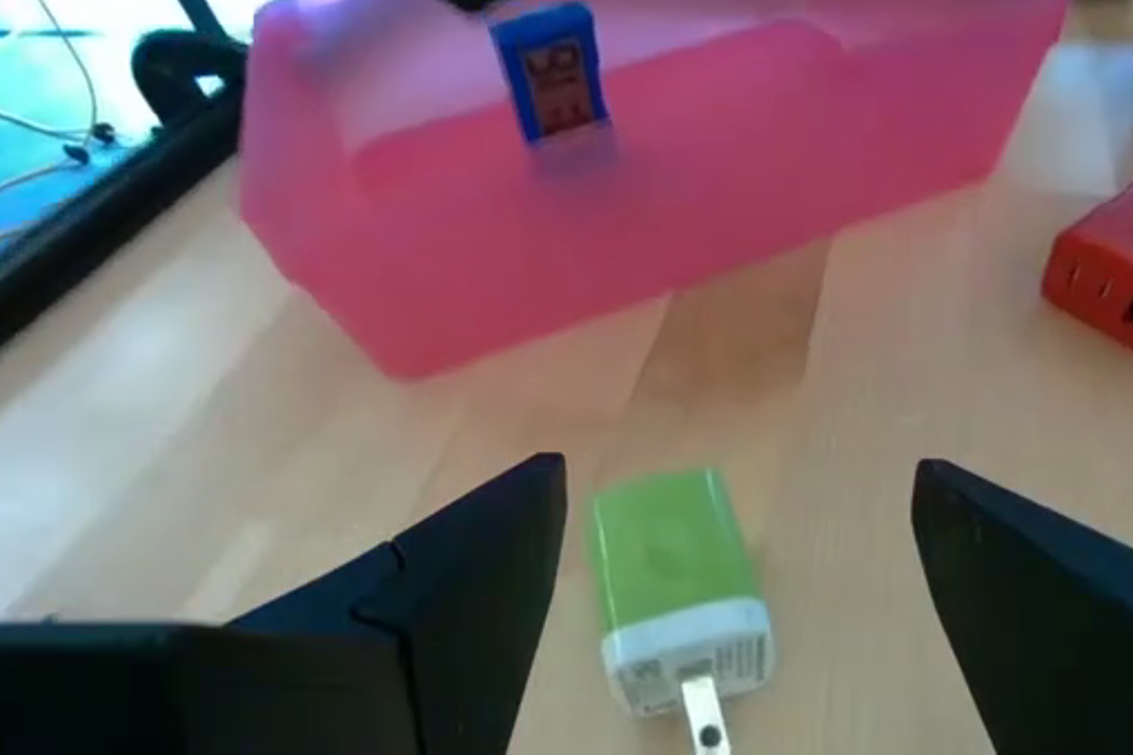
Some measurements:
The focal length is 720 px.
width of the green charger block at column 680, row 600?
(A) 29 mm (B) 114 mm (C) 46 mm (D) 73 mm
(A)
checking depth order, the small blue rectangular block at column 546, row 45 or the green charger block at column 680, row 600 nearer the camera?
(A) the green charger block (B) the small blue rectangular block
(A)
